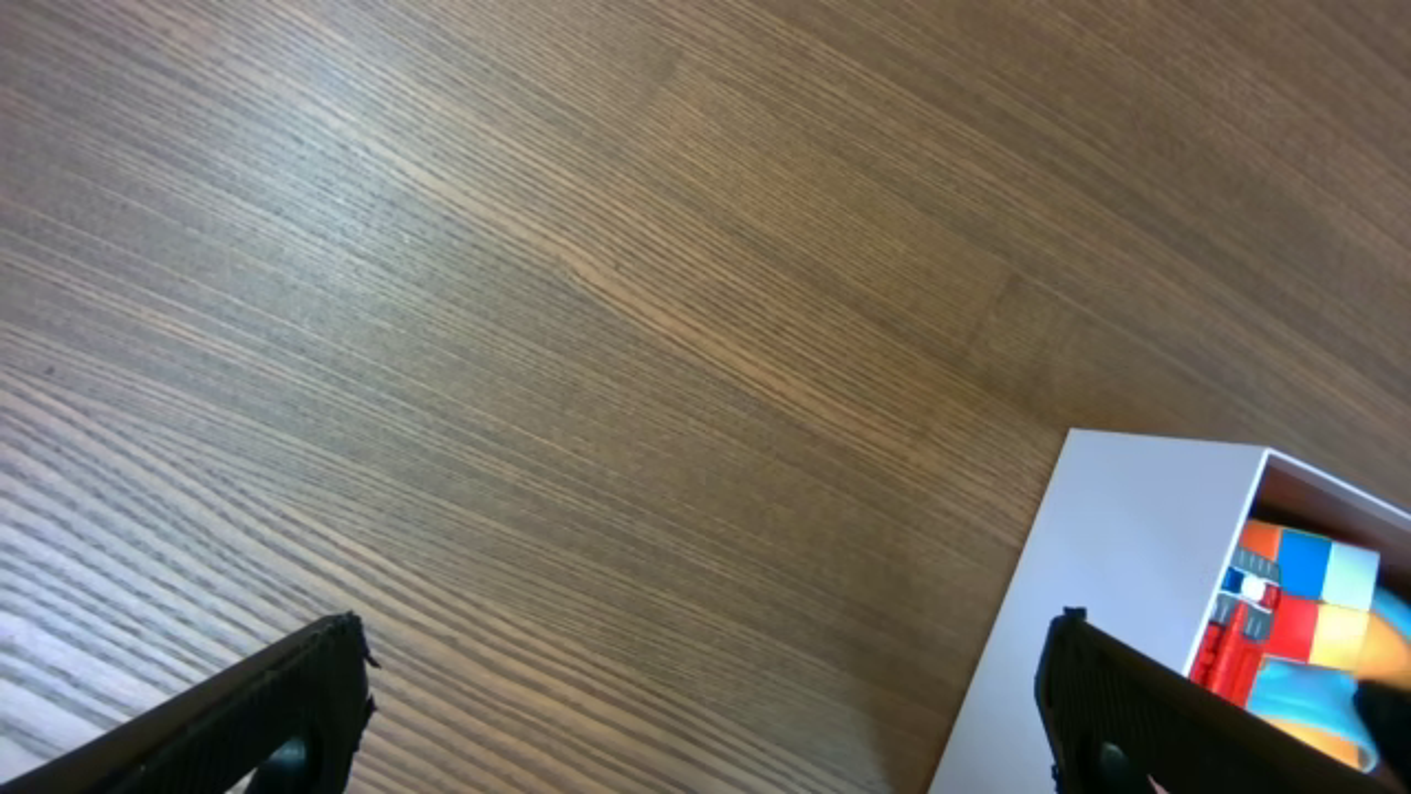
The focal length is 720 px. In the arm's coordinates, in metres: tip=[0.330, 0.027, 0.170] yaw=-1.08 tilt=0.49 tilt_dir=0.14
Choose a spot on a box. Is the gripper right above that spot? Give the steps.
Box: at (1154, 497)
Where the gripper would land: (618, 486)
Error right in the picture ~ 0.187 m
Error up in the picture ~ 0.000 m
Picture right, in the arm's axes = (cos(yaw), sin(yaw)) = (cos(-1.08), sin(-1.08)) = (0.471, -0.882)
Picture up, in the arm's axes = (-sin(yaw), cos(yaw)) = (0.882, 0.471)
Move = error right * picture right + error up * picture up = 0.187 * (0.471, -0.882) + 0.000 * (0.882, 0.471) = (0.088, -0.165) m
New position = tip + move = (0.330, 0.027) + (0.088, -0.165) = (0.418, -0.138) m
Length of the move = sqrt(0.088**2 + (-0.165)**2) = 0.187 m
Lined up (within 0.02 m)? 0.187 >= 0.02, so no
